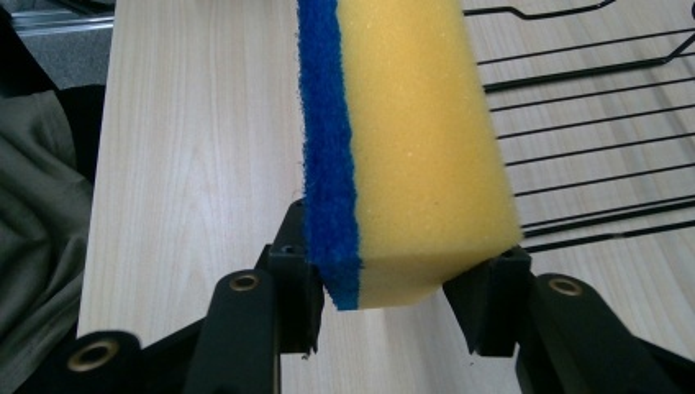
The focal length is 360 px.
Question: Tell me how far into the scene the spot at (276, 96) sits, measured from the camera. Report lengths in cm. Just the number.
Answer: 26.2

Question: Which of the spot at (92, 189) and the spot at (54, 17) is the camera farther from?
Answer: spot at (54, 17)

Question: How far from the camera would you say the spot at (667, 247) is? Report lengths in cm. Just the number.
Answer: 21.6

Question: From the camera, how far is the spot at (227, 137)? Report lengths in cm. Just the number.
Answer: 25.1

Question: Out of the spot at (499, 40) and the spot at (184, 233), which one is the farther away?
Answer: spot at (499, 40)

